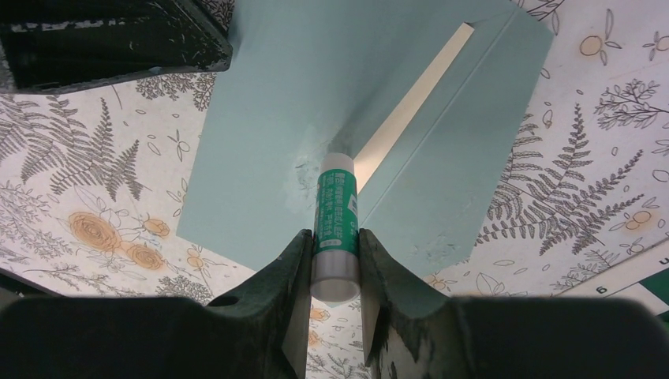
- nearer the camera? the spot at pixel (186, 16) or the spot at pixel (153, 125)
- the spot at pixel (186, 16)
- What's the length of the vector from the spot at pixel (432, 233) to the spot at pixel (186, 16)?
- 17.1 centimeters
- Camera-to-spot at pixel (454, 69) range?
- 15.7 centimeters
